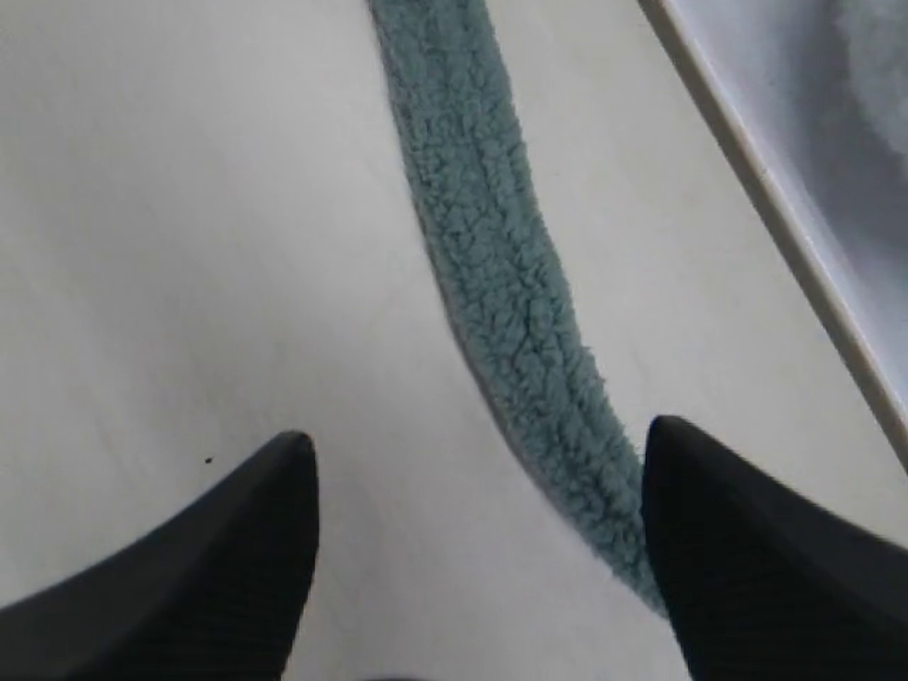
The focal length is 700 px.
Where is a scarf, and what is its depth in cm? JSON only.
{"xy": [490, 256], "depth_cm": 20.1}
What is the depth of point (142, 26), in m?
0.20
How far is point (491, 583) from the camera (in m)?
0.20
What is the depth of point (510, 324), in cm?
19.8
